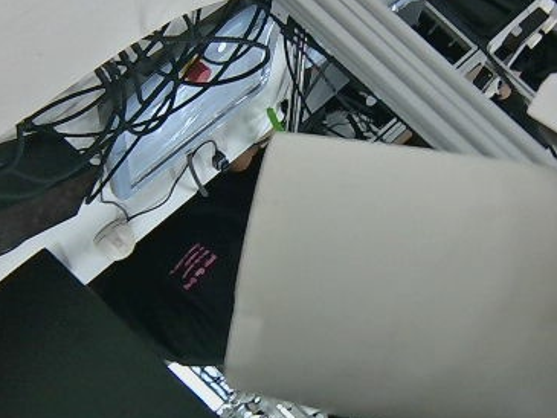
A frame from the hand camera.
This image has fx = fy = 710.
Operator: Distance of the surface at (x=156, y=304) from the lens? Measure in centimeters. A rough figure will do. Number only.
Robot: 136
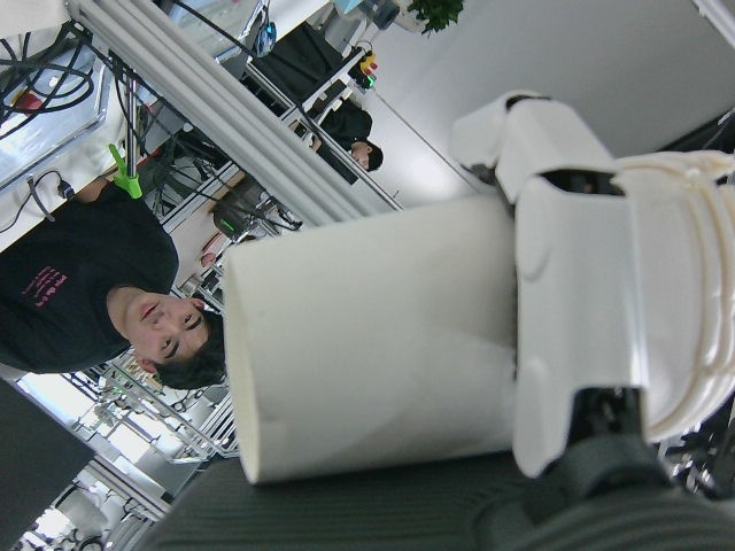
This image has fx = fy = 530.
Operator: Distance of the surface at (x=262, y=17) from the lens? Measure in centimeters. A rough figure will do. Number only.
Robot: 119
